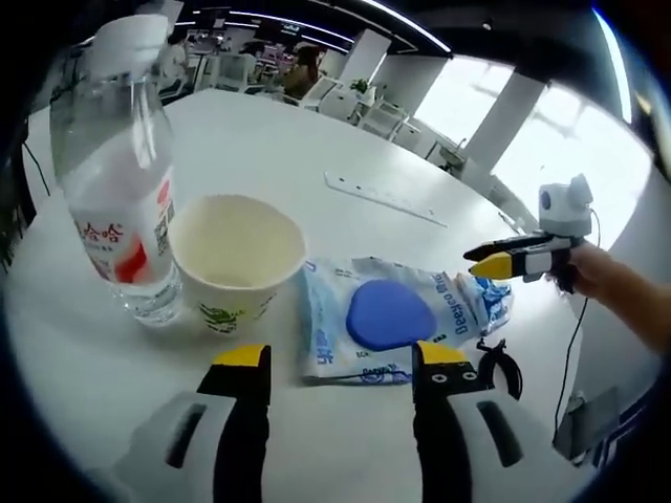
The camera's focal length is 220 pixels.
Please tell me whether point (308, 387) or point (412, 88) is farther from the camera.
Point (412, 88).
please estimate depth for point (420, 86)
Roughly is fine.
Approximately 3.40 m.
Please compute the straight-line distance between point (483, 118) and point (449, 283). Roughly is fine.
Approximately 3.23 m.
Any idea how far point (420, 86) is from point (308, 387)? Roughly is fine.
Approximately 5.02 m.
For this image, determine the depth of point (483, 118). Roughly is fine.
Approximately 2.19 m.
